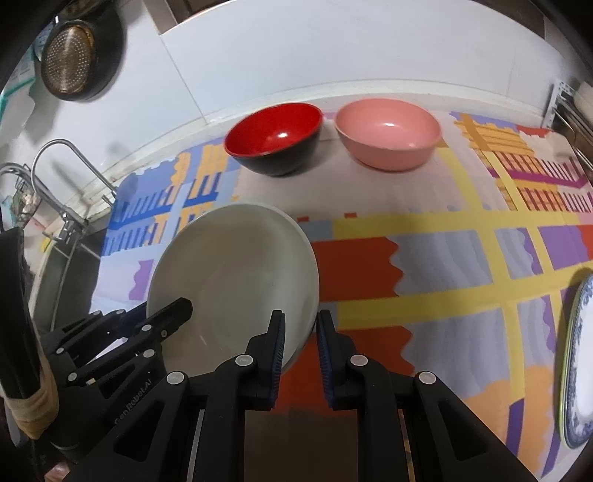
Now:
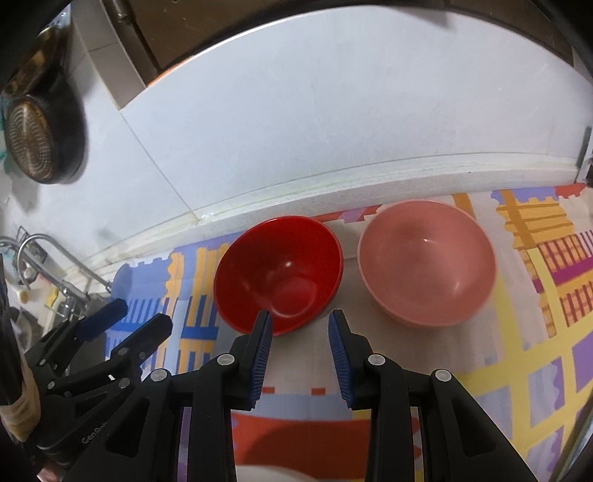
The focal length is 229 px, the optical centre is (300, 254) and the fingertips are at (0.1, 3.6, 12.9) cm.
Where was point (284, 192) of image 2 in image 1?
[280, 99]
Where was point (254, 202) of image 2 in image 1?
[256, 107]
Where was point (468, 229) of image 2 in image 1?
[420, 115]
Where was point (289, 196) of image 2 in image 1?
[284, 102]
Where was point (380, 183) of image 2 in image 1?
[355, 94]
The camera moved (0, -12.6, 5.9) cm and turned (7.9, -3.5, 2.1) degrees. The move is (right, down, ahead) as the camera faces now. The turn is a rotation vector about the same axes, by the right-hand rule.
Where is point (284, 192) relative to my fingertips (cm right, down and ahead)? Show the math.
Same point in image 1: (280, 99)
Lens distortion: too large to triangulate
Depth by eye ≈ 27.6 cm
Right of the camera ≈ -2.0 cm
Down from the camera ≈ -7.7 cm
From the fingertips = (right, down, depth) - fingertips = (-2.0, -7.7, 27.6) - (0.1, 3.6, 12.9) = (-2.1, -11.3, 14.7) cm
Between the fingers? no
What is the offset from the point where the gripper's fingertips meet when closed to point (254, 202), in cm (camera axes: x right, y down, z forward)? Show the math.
Same point in image 1: (256, 107)
Lens distortion: too large to triangulate
Depth by eye ≈ 29.0 cm
Right of the camera ≈ -6.0 cm
Down from the camera ≈ -6.8 cm
From the fingertips = (right, down, depth) - fingertips = (-6.0, -6.8, 29.0) - (0.1, 3.6, 12.9) = (-6.1, -10.4, 16.1) cm
Between the fingers? no
